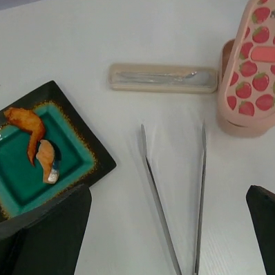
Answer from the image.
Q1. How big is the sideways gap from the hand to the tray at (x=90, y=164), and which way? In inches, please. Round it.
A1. 5 inches left

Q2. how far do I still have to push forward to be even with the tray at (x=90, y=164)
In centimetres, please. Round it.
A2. approx. 20 centimetres

